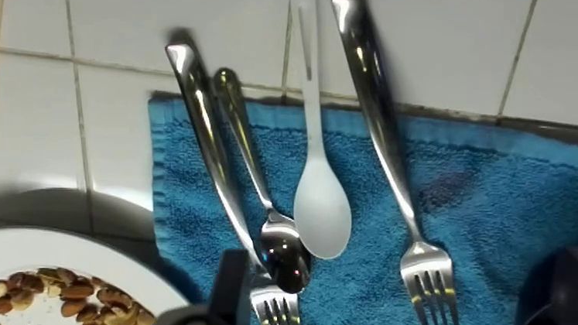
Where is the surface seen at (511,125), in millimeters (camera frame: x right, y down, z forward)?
(113, -18, 288)

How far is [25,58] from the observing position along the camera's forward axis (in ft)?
0.99

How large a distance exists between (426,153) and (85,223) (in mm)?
207

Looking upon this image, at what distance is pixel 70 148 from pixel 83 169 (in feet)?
0.05

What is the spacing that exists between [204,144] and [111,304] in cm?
12.7

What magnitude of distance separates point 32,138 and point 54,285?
96mm

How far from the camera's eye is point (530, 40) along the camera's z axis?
0.27 meters

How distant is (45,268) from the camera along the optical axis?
1.151 ft

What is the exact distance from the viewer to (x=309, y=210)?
31.3cm

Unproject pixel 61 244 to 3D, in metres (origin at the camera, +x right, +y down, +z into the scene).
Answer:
(-0.132, 0.048, 0.330)

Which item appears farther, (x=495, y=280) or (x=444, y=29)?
(x=495, y=280)

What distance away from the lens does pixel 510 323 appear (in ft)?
1.10

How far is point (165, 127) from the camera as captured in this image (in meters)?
0.31

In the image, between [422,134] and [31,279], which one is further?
[31,279]

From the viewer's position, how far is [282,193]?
1.035 ft

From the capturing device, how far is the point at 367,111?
0.934ft

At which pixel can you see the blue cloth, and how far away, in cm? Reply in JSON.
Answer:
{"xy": [494, 224], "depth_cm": 31.0}

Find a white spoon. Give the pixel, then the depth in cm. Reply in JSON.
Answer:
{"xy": [323, 209], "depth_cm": 31.1}
